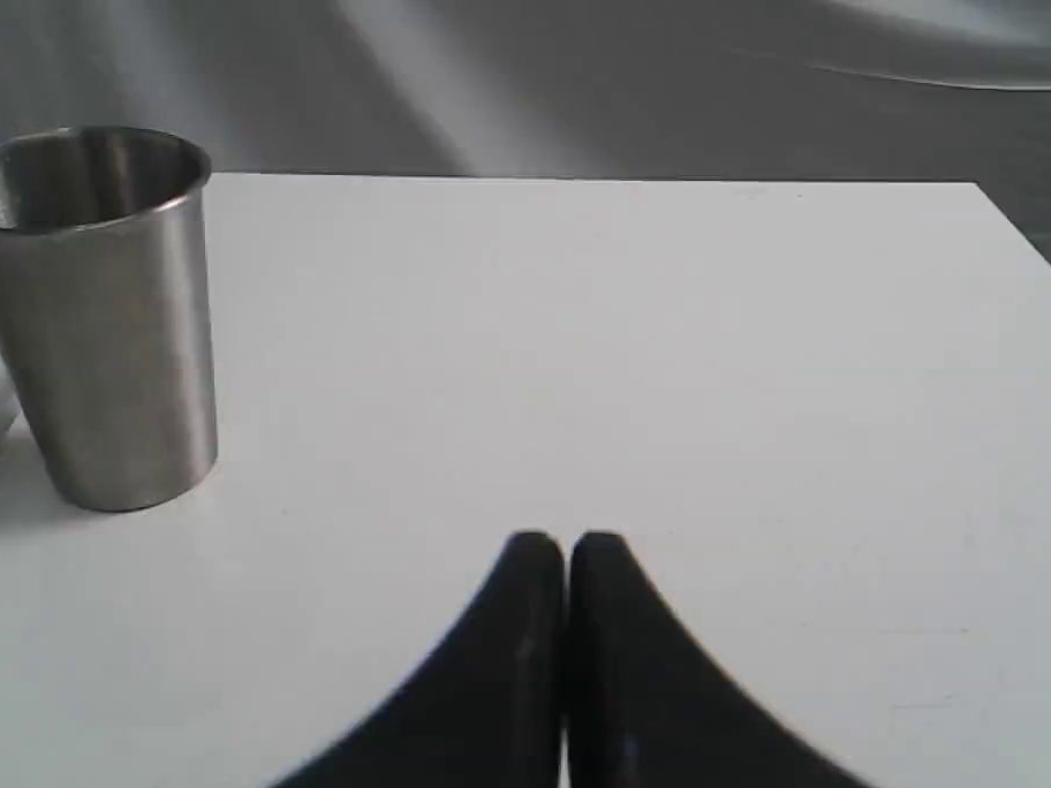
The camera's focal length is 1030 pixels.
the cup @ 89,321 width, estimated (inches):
3.0
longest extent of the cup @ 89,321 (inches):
5.5
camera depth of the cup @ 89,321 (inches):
13.5
